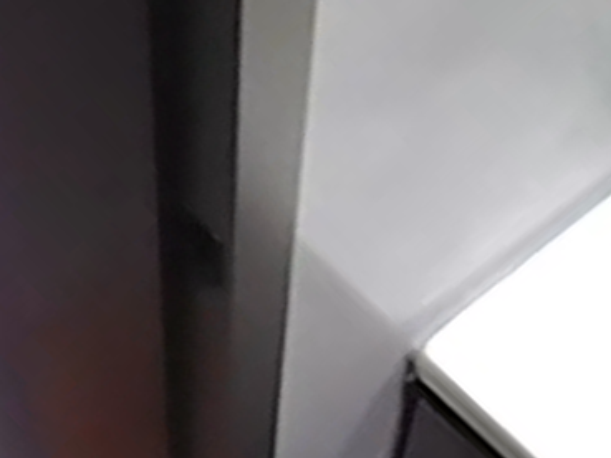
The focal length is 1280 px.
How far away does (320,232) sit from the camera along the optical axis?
78.8 cm

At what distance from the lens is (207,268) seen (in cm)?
56.5

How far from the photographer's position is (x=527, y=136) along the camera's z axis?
82.7cm

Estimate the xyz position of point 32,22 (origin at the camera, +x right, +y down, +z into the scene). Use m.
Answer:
(-0.125, -0.095, 0.585)

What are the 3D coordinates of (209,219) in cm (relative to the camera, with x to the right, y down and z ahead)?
(-3.9, -0.4, 52.6)

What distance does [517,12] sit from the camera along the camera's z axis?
81.6 cm

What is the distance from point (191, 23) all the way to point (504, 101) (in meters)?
0.41

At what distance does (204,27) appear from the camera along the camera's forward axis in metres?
0.45

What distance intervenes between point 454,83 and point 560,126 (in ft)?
0.29

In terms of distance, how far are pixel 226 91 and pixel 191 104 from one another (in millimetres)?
18

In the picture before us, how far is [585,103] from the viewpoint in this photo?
33.66 inches

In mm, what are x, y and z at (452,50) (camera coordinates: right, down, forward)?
(92, -112, 797)

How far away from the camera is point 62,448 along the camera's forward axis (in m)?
1.51

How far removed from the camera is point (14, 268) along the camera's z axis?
5.233ft

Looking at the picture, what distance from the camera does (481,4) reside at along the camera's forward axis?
79.9cm
